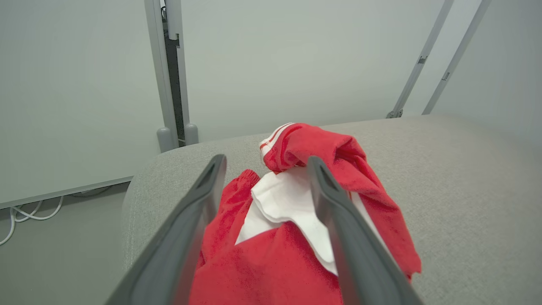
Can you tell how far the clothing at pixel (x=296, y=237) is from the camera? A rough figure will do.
165 mm
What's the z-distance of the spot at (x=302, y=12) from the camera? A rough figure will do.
594 mm
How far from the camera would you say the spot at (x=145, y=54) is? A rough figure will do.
500 mm
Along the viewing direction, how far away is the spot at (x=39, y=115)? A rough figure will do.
462 mm
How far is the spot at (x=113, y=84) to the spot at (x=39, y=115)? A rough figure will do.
181 mm
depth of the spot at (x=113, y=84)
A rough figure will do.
504 mm
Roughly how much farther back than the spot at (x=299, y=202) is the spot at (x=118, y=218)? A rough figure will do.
448 mm
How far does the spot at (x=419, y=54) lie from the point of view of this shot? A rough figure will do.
908 mm
